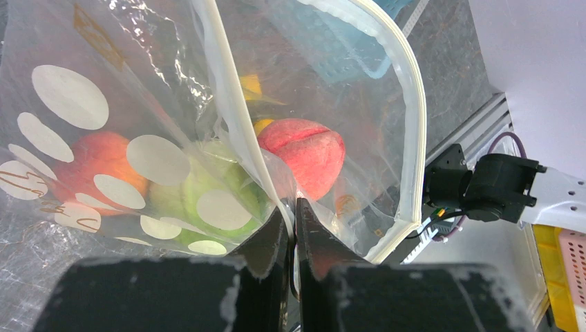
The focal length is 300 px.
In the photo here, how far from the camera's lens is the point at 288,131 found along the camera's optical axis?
8.77 inches

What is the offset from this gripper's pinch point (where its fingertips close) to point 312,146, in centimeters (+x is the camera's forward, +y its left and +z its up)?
(6.7, -1.3, 3.3)

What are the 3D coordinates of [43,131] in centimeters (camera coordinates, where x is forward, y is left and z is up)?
(23.3, 20.0, 2.8)

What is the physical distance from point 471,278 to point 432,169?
0.50 m

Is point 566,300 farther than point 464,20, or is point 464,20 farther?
point 566,300

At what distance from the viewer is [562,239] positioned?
2.216 feet

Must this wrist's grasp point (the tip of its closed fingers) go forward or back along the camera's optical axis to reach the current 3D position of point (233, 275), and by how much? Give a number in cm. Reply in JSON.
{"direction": "back", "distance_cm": 11.6}

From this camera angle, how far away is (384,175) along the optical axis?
0.44 m

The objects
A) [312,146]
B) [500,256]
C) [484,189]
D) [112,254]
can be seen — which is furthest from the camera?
[500,256]

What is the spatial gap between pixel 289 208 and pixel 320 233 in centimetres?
3.3

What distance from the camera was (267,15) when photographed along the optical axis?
1.118 feet

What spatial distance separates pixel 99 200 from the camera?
0.25 metres

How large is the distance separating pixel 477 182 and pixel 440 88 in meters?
0.19

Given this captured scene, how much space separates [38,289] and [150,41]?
224 millimetres

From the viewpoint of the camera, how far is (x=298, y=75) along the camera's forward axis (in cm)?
36.7

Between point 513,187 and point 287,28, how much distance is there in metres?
0.35

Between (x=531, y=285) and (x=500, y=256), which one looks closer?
(x=500, y=256)

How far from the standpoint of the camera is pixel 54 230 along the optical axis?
0.816 feet

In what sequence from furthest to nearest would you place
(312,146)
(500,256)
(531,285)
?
1. (531,285)
2. (500,256)
3. (312,146)

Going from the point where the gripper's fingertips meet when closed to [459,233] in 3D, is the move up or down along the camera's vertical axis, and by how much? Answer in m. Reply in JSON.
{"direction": "down", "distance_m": 0.107}

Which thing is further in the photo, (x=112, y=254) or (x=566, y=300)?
(x=566, y=300)

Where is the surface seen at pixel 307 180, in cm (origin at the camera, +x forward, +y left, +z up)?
(21.2, -0.7, -1.0)

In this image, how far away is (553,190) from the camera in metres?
0.36

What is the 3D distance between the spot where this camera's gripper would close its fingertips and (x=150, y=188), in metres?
0.14

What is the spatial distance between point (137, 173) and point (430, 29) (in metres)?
0.50

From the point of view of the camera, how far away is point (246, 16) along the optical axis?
1.081 feet

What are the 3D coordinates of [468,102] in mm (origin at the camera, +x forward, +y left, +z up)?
(565, -324, 123)
